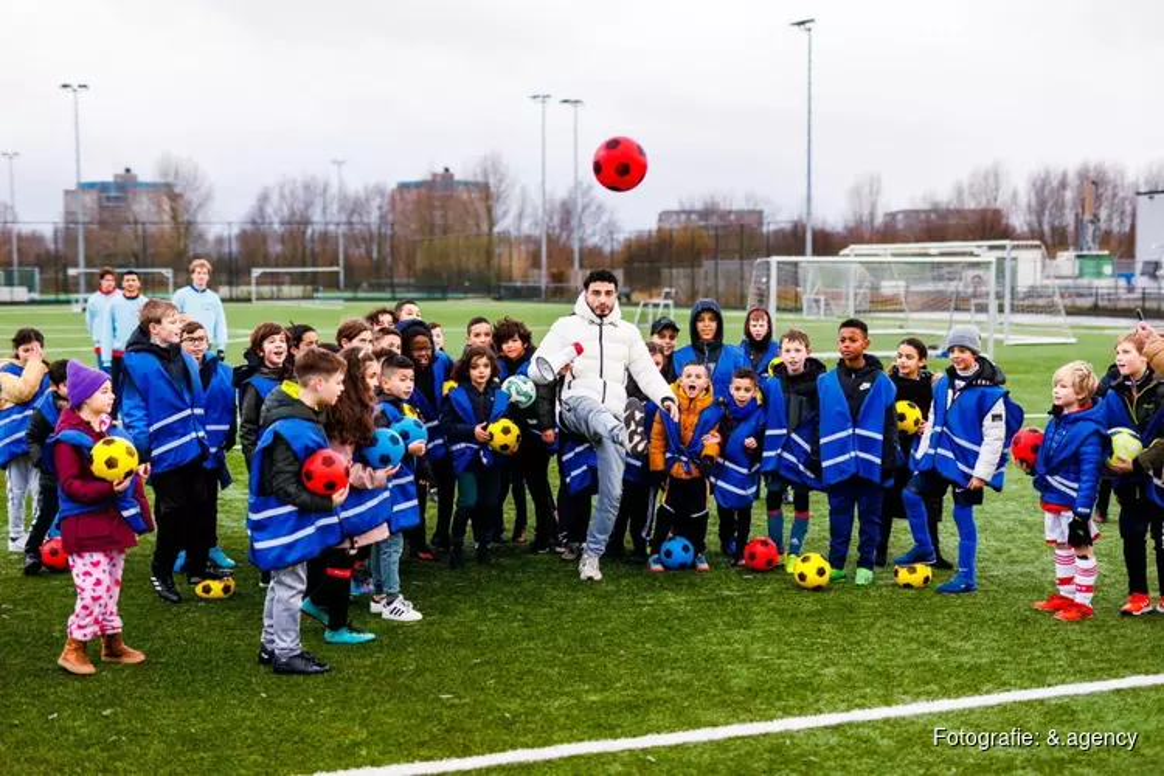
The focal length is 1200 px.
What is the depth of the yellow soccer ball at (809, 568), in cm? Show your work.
Edges: (791, 571), (831, 570)
Physical size ≈ 26.0 cm
Size in the image = √((831 − 791)² + (571 − 570)²) = 40 px
Distance = focal length × physical size ÷ size in the image = 1200 × 26.0 ÷ 40 = 780.0 cm
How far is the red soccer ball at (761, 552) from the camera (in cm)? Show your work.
Edges: (742, 554), (779, 554)
Physical size ≈ 25.9 cm
Size in the image = 779 − 742 = 37 px
Distance = focal length × physical size ÷ size in the image = 1200 × 25.9 ÷ 37 = 840.0 cm
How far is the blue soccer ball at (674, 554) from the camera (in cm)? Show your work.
Edges: (659, 552), (694, 552)
Physical size ≈ 24.9 cm
Size in the image = 694 − 659 = 35 px
Distance = focal length × physical size ÷ size in the image = 1200 × 24.9 ÷ 35 = 853.7 cm
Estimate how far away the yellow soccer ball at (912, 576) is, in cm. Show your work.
Edges: (893, 577), (932, 574)
Physical size ≈ 26.0 cm
Size in the image = √((932 − 893)² + (577 − 574)²) = 39 px
Distance = focal length × physical size ÷ size in the image = 1200 × 26.0 ÷ 39 = 800.0 cm
